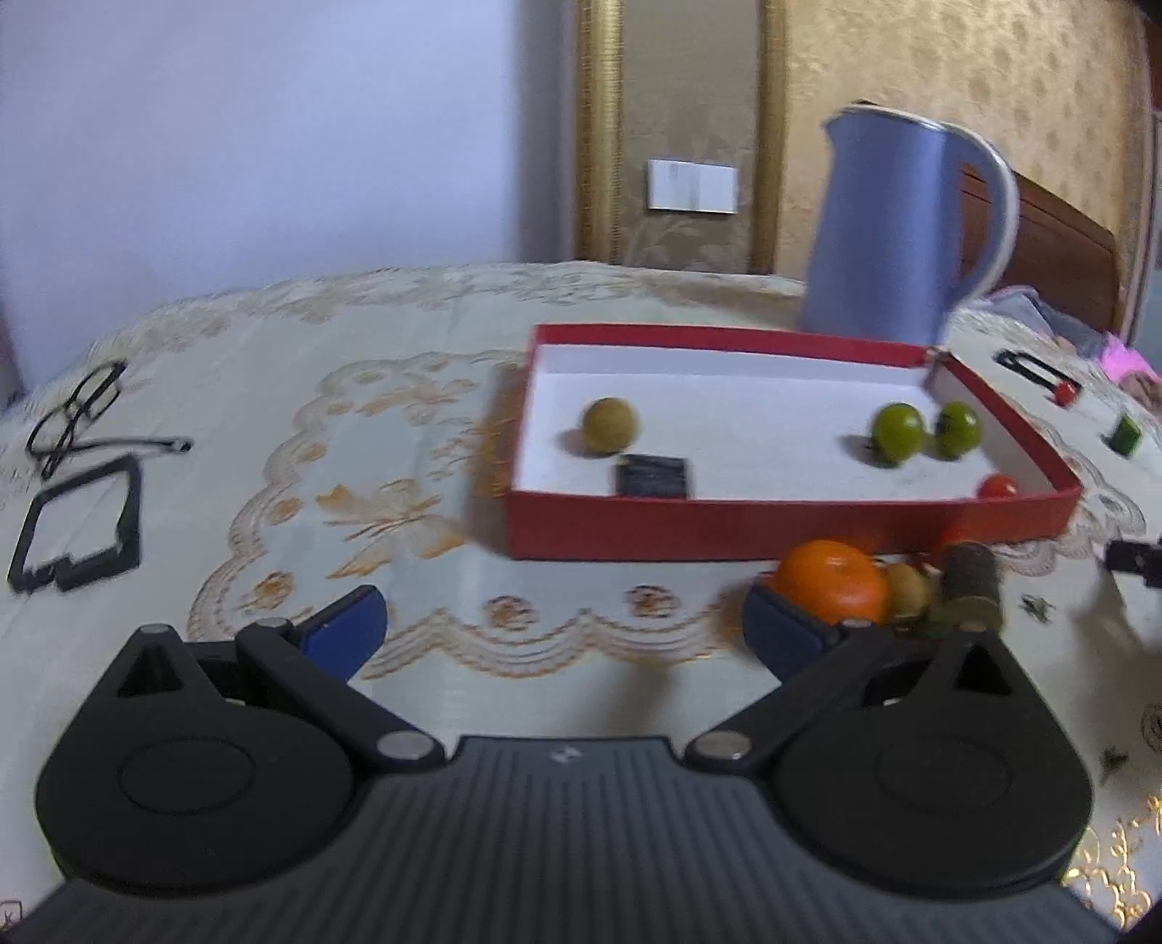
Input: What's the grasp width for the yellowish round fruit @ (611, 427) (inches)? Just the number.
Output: 1.2
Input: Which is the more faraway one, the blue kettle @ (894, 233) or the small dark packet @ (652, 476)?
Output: blue kettle
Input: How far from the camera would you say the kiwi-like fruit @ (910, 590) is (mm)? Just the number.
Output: 163
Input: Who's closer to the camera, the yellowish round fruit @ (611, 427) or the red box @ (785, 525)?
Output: red box
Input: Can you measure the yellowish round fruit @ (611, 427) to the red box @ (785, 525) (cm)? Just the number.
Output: 9.9
